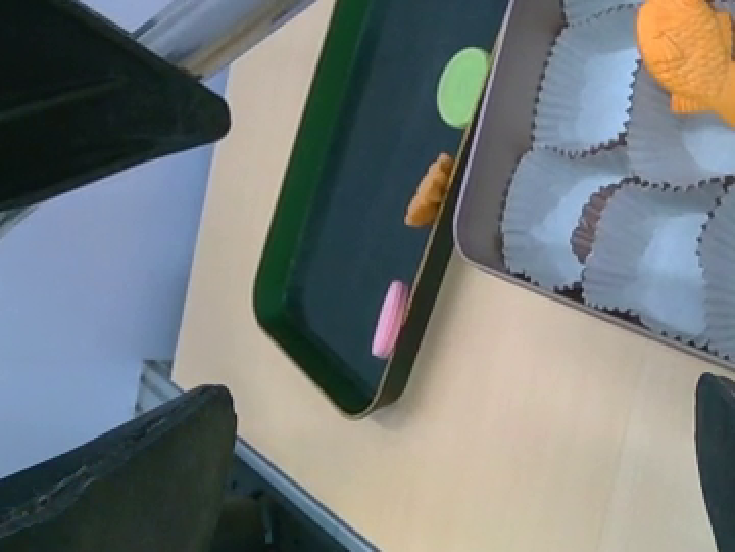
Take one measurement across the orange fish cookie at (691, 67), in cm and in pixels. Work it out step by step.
Physical size ≈ 3.4 cm
Edges: (667, 90), (734, 30)
Size in the image = sqrt((734 - 667)^2 + (90 - 30)^2) = 90 px
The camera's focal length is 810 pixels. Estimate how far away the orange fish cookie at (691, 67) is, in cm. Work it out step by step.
Depth = focal length * physical size / size in the image = 810 * 3.4 / 90 = 30.6 cm
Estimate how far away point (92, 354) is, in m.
0.734
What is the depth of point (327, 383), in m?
0.500
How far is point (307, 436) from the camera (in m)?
0.544
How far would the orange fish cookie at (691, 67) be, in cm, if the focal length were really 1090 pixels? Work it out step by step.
Depth = focal length * physical size / size in the image = 1090 * 3.4 / 90 = 41.2 cm
